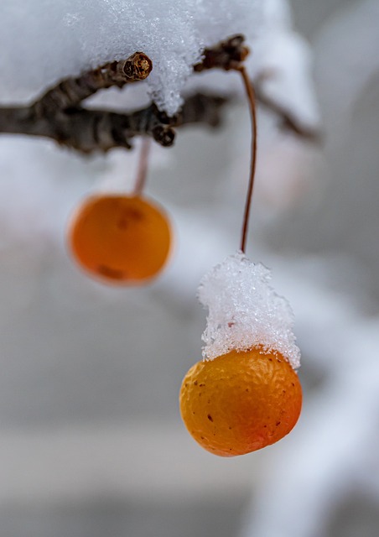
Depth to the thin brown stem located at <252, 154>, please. Roughly 3.9 inches
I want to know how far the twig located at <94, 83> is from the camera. Roughly 3.5 inches
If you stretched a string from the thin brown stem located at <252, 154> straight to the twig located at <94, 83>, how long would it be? Roughly 0.7 inches
